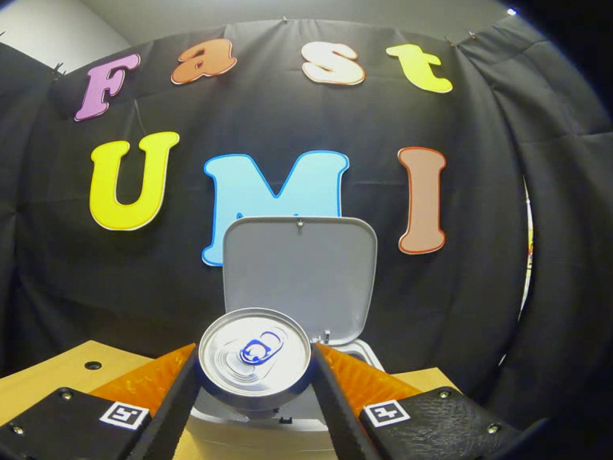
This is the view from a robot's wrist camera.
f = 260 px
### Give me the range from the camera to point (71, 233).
The depth is 51.2 centimeters.

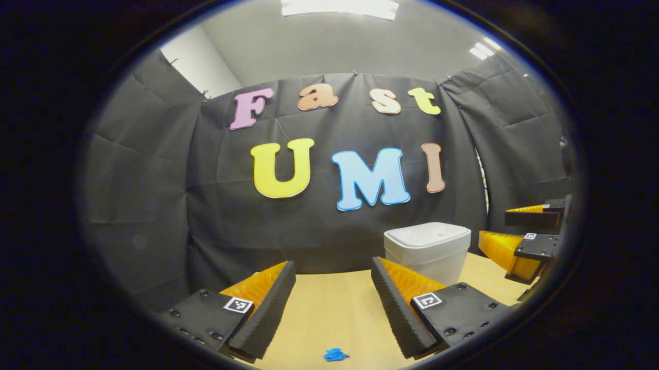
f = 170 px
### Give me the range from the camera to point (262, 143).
The depth is 84.3 centimeters.

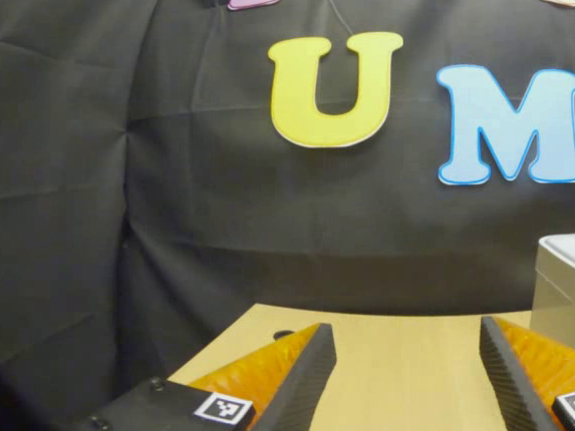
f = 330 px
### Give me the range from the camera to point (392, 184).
The depth is 71.6 centimeters.

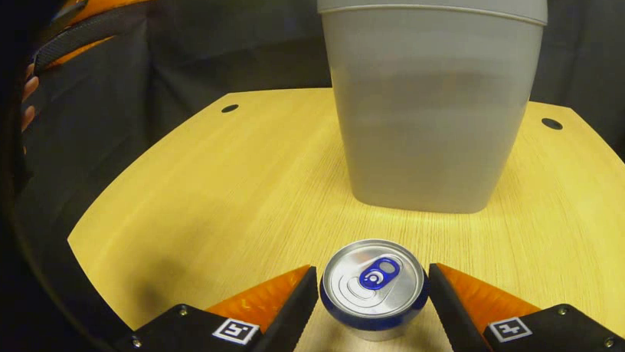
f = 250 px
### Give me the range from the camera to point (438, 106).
The depth is 17.3 centimeters.

